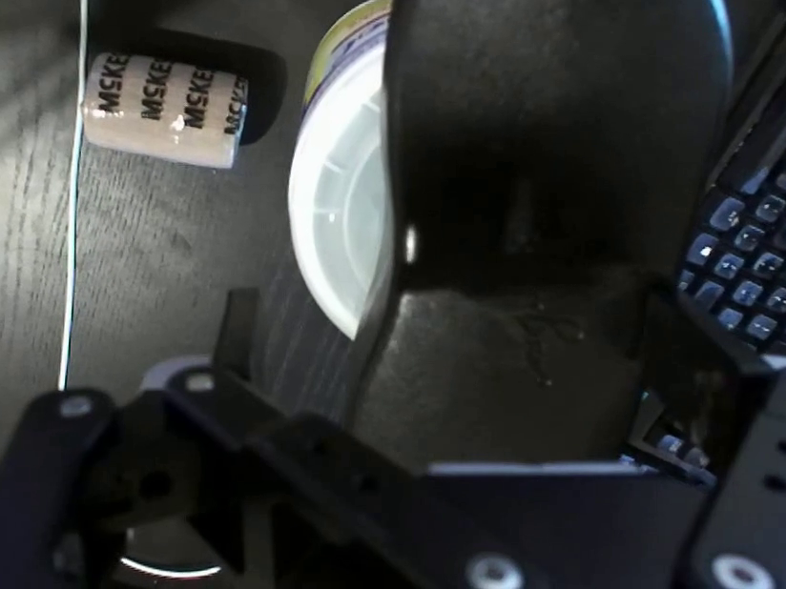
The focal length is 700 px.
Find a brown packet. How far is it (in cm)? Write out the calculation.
Position in the image: (169, 110)
Edge pixels: (87, 95), (242, 124)
Size in the image = √((242 - 87)² + (124 - 95)²) = 158 px
Physical size ≈ 7.9 cm
Distance = focal length × physical size / size in the image = 700 × 7.9 / 158 = 35.0 cm
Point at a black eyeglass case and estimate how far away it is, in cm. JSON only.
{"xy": [549, 91], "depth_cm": 14.1}
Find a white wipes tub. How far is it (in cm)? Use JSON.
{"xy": [335, 188], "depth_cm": 18.9}
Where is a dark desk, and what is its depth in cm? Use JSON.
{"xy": [169, 254], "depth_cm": 43.6}
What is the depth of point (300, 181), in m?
0.19
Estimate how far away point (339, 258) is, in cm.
19.4
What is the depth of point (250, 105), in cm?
39.9
